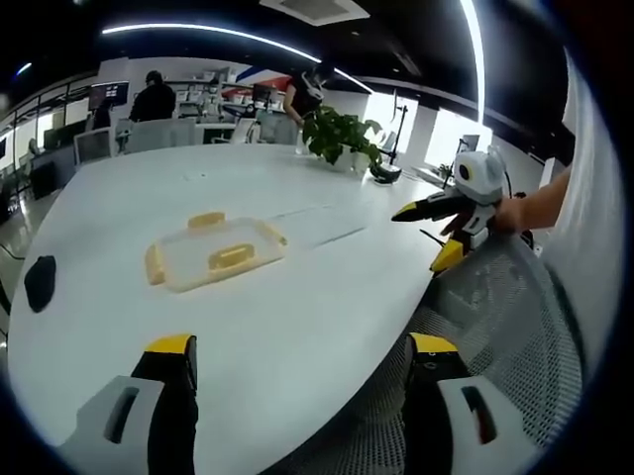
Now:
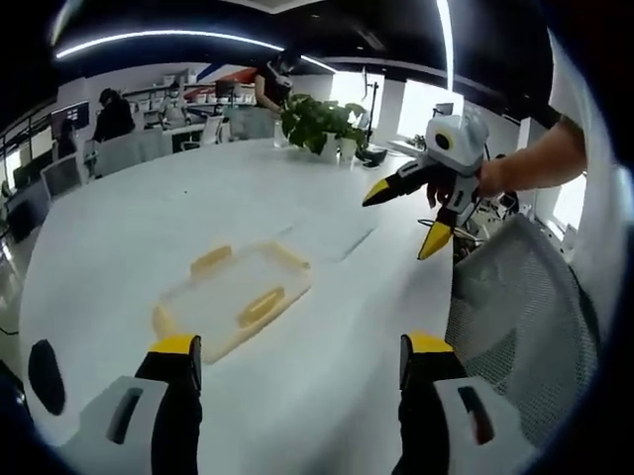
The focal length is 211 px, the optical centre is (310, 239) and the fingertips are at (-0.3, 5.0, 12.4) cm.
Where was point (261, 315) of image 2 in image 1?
[231, 263]
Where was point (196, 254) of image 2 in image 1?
[195, 214]
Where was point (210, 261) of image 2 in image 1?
[205, 221]
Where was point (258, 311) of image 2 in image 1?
[227, 258]
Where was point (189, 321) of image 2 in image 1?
[174, 259]
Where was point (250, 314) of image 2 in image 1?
[219, 258]
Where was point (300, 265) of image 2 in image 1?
[277, 239]
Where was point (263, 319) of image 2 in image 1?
[231, 267]
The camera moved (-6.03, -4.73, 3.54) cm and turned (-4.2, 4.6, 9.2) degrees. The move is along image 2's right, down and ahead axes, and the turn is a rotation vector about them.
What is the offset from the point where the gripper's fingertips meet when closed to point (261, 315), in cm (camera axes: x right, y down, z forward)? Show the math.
Same point in image 1: (231, 263)
Lens distortion: small
Corrected for the turn = (231, 263) rotated by (4.2, -4.6, -9.2) degrees = (216, 262)
Disparity in y = 262 - 315 = -53 px
Pixels from centre = 262 - 239 = 23 px
Depth = (focal length · move down - pixels from centre · move ahead) / disparity = (211 · (-4.73) - 23 · 3.54) / (-53) = (-998.03 - 81.42) / (-53) = -1079.45 / (-53) = 20.4 cm
Right of the camera ≈ -5.1 cm
Down from the camera ≈ 7.8 cm
From the fingertips = (right, down, depth) - fingertips = (-5.1, 7.8, 20.4) - (-0.3, 5.0, 12.4) = (-4.8, 2.8, 8.0) cm
Between the fingers? no
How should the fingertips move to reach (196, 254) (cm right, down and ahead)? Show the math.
Same point in image 1: (195, 214)
Lens distortion: too large to triangulate
Estimated depth ≈ 27.4 cm
Right of the camera ≈ -16.5 cm
Down from the camera ≈ 2.2 cm
From the fingertips = (right, down, depth) - fingertips = (-16.5, 2.2, 27.4) - (-0.3, 5.0, 12.4) = (-16.2, -2.8, 15.0) cm
Between the fingers? no
